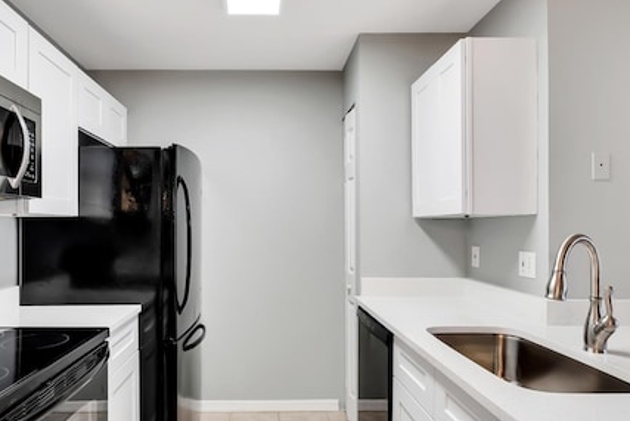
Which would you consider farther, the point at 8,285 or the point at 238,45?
the point at 238,45

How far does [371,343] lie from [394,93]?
4.87 ft

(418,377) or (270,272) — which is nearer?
(418,377)

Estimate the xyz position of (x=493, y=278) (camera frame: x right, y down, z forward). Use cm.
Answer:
(93, 36, 238)

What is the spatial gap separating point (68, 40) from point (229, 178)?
1.32 m

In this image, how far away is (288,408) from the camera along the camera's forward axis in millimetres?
3065

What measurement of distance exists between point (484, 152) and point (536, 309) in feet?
2.36

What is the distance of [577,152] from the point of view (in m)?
1.98

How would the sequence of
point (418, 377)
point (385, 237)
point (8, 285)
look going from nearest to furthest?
1. point (418, 377)
2. point (8, 285)
3. point (385, 237)

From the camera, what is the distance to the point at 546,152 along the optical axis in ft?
6.51

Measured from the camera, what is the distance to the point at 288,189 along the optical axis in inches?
124

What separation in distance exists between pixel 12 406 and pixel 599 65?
2476 millimetres

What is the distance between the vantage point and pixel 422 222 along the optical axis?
8.81 ft

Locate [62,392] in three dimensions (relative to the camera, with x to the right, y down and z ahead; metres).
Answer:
(-0.78, 0.56, 1.22)

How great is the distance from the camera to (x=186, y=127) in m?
3.07

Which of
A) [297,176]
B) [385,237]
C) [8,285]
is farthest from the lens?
[297,176]

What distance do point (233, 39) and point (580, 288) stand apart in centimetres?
221

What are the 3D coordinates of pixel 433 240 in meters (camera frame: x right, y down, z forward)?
(0.70, 0.18, 2.69)

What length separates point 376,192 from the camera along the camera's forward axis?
8.74 feet

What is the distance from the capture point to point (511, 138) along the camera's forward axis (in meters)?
2.05

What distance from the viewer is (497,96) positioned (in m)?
2.06

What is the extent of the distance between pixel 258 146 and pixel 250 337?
1.40 meters

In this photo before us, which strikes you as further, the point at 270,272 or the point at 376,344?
the point at 270,272
